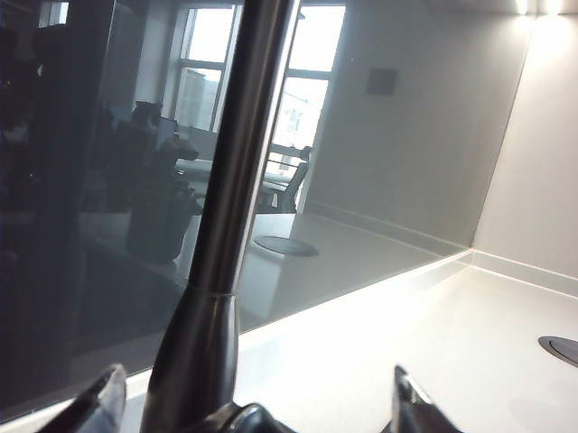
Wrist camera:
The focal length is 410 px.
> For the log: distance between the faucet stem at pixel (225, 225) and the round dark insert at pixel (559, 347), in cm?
About 69.6 cm
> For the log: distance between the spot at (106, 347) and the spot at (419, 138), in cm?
About 53.0 cm
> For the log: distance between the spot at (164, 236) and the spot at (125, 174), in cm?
About 5.2 cm
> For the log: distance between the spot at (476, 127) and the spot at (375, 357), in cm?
About 63.2 cm
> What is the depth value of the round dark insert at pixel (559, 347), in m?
About 0.666 m
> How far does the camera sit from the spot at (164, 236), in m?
About 0.267 m
